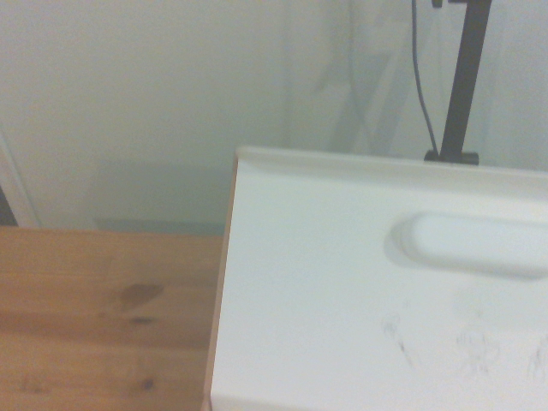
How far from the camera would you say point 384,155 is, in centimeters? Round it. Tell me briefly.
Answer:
Point 384,155 lies at roughly 94 cm from the camera.
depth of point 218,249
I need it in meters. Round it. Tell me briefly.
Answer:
Point 218,249 lies at roughly 0.68 m from the camera.
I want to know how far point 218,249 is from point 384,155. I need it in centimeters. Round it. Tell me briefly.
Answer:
The segment joining point 218,249 and point 384,155 has a length of 40 cm.
